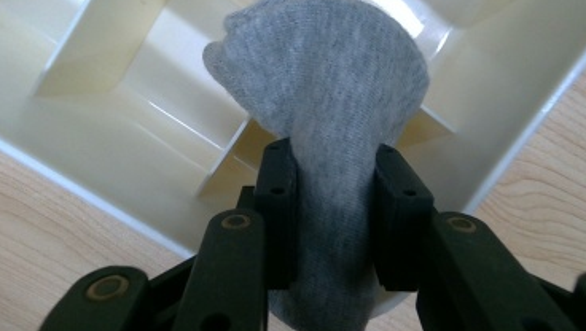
### What's the distance to the point at 574,10 from the camera position?
a: 0.169 m
b: 0.315 m
c: 0.090 m
d: 0.048 m
c

### If you stretched a string from the point at 375,85 straight to the point at 218,193, how long would it be?
a: 0.203 m
b: 0.098 m
c: 0.048 m
d: 0.417 m
b

### I'm wondering how far the point at 42,15 is from the point at 335,255.
a: 0.338 m
b: 0.154 m
c: 1.622 m
d: 0.740 m
b

### What is the distance between the camera and the point at 42,15?
a: 0.143 m
b: 0.870 m
c: 0.477 m
d: 0.261 m
a

### How much is the distance from the point at 574,10 to the point at 304,104?
a: 0.077 m
b: 0.220 m
c: 0.372 m
d: 0.130 m
a

### Camera distance of the point at 386,35?
a: 0.043 m
b: 0.086 m
c: 0.021 m
b

